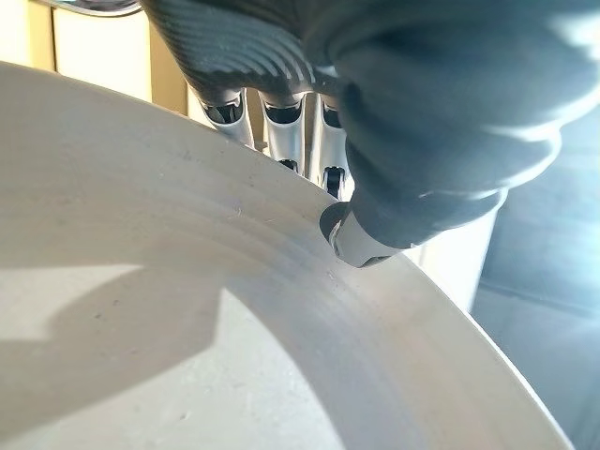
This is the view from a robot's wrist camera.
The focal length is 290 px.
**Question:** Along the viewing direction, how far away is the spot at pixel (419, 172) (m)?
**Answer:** ~0.055 m

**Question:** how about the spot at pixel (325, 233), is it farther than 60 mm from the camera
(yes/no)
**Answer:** yes

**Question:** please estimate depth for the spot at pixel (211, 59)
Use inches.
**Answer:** ~2.7 in

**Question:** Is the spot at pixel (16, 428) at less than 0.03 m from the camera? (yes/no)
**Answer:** no

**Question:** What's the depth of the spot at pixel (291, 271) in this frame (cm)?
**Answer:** ~10.8 cm

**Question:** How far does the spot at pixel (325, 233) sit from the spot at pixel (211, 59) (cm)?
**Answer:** ~5.7 cm

